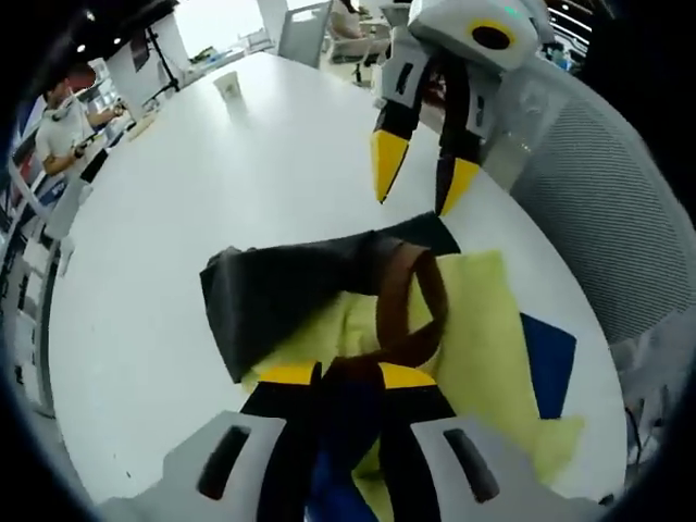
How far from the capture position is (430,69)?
11.3cm

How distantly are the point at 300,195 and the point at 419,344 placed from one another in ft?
0.585

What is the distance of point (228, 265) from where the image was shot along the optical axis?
12.0 centimetres

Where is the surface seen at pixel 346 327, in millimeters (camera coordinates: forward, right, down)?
(148, -4, 45)

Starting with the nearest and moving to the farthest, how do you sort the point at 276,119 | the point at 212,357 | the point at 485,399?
the point at 485,399, the point at 212,357, the point at 276,119

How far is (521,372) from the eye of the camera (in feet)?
0.399

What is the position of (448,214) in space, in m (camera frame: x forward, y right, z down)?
(0.199, 0.089, -0.042)

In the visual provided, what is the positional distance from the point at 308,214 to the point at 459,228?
140 millimetres

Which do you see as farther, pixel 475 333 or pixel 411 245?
pixel 411 245

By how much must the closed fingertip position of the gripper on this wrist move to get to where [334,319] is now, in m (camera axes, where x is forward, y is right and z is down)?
(0.025, -0.009, -0.011)

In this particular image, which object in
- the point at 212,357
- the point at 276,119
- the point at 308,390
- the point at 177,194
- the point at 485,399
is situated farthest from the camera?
the point at 276,119

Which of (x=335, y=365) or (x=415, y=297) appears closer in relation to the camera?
(x=335, y=365)

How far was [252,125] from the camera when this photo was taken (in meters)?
0.326

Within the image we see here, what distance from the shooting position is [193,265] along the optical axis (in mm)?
198

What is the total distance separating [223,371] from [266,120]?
1.246 ft

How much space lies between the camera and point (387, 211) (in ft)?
0.673

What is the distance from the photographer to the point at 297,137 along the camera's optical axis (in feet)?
0.925

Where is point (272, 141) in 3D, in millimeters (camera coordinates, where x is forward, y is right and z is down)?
(286, -114, -168)

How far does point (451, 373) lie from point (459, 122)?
0.586 feet

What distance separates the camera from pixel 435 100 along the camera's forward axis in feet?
0.486

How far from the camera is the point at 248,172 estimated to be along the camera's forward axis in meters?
0.257

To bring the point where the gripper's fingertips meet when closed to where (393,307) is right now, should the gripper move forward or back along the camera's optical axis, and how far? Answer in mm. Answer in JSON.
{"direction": "forward", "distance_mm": 27}

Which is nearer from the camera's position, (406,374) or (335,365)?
(406,374)

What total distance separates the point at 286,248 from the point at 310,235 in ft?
0.226

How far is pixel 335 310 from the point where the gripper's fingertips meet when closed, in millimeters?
34

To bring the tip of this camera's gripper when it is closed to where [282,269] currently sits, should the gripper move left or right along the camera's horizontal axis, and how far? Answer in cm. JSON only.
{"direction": "left", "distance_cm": 3.8}

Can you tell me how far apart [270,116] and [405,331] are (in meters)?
0.396
